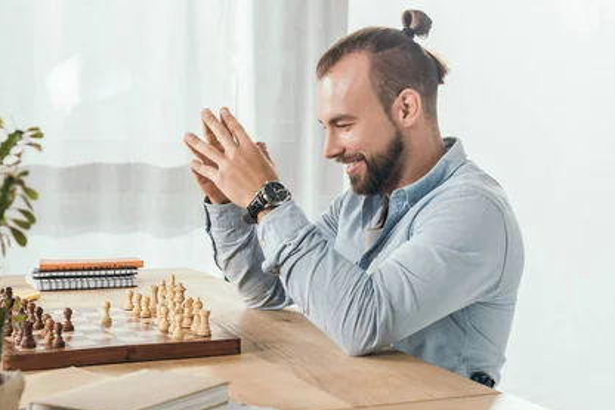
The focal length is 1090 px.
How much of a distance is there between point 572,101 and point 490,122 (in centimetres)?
29

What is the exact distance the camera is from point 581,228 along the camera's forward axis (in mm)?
3627

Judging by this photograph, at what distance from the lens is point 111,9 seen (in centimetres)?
324

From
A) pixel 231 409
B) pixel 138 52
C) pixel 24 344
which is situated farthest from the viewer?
pixel 138 52

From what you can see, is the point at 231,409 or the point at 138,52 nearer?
the point at 231,409

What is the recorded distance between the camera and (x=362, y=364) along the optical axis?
5.32ft

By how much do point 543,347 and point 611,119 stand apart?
0.79 m

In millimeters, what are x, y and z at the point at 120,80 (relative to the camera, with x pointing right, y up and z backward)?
(-558, 371, -3257)

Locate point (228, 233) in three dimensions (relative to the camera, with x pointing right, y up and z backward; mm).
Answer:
(-161, -57, -2221)

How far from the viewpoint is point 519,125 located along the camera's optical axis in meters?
3.56

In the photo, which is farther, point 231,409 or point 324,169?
point 324,169

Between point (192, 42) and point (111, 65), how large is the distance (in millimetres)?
255

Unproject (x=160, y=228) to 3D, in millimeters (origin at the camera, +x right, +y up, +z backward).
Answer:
(-445, -72, -3299)

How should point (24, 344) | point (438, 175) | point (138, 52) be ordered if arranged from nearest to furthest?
point (24, 344) → point (438, 175) → point (138, 52)

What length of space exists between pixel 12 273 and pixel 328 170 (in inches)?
39.5

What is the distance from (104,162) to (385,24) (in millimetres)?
979

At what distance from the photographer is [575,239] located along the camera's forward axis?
3.62 meters

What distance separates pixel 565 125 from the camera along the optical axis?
3590mm

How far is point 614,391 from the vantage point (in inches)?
143

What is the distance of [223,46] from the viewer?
131 inches

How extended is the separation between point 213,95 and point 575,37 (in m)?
1.21

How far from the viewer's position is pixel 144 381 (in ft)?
4.11

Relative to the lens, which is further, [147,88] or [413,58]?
[147,88]
